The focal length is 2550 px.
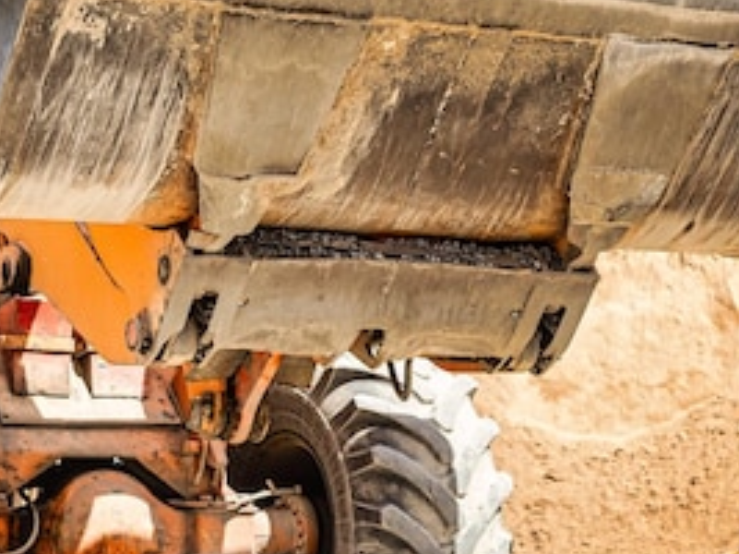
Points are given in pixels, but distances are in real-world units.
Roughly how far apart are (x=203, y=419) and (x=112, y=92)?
1672 mm

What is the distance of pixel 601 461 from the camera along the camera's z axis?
20894 mm

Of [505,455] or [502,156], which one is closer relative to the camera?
[502,156]

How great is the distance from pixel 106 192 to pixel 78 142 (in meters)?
0.22

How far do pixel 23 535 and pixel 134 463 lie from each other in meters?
0.47

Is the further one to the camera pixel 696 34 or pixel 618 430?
pixel 618 430

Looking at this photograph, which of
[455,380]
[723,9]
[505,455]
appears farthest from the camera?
[505,455]

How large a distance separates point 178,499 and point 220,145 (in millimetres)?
2046

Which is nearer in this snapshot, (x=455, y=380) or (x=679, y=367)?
(x=455, y=380)

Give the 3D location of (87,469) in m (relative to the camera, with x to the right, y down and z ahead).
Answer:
(-1.00, 0.69, 9.08)

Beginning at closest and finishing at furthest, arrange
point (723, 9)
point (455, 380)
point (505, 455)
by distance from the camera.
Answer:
point (723, 9) → point (455, 380) → point (505, 455)

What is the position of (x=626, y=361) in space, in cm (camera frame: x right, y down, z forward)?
(221, 72, 2216)

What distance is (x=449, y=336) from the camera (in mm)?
8197

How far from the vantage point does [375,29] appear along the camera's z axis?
24.5 feet

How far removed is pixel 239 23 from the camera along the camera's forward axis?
728 cm

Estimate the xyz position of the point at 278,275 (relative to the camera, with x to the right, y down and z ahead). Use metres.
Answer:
(-0.28, 0.00, 7.83)

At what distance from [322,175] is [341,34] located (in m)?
0.50

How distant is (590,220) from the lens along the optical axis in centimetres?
814

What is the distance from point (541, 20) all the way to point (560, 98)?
1.19 feet

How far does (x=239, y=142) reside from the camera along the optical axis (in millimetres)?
7495

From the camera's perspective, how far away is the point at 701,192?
327 inches

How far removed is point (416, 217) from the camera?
799 cm

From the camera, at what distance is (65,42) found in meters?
7.17
